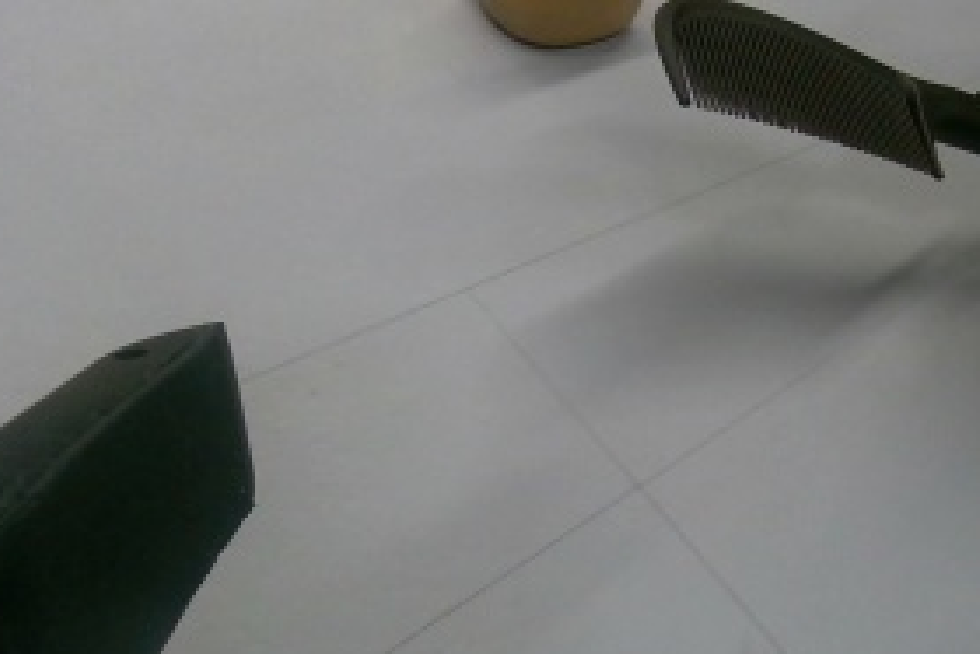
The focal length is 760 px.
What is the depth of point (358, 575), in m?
0.199
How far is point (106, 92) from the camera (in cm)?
28.0
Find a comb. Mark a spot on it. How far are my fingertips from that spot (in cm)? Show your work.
Where the fingertips would meet: pixel (611, 387), depth ≈ 10.8 cm
Comb: pixel (761, 71), depth ≈ 23.5 cm
Ahead = object depth - fingertip depth = 23.5 - 10.8 = 12.7 cm
Right of the fingertips ≈ 5.2 cm
Down from the fingertips ≈ -10.4 cm
Straight-line distance = √(ahead² + right² + down²) = √(12.7² + 5.2² + (-10.4)²) = 17.2 cm
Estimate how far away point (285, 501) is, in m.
0.206
